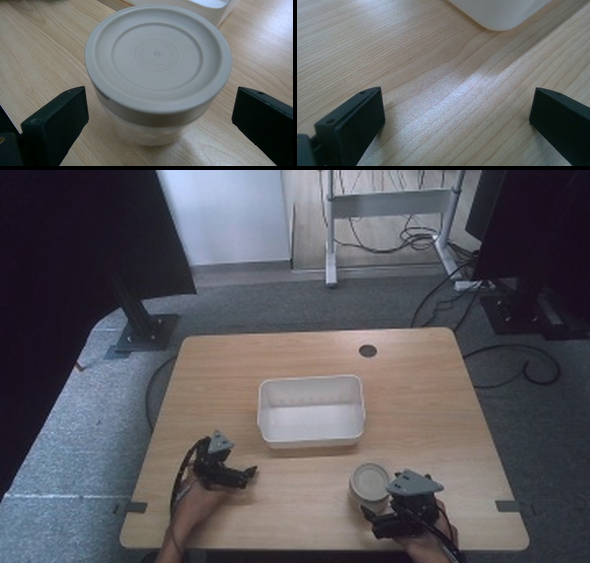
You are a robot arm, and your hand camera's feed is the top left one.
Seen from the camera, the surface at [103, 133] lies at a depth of 14.1 cm.
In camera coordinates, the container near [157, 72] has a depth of 8.0 cm.
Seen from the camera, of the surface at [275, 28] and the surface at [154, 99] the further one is the surface at [275, 28].
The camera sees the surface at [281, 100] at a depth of 16.2 cm.
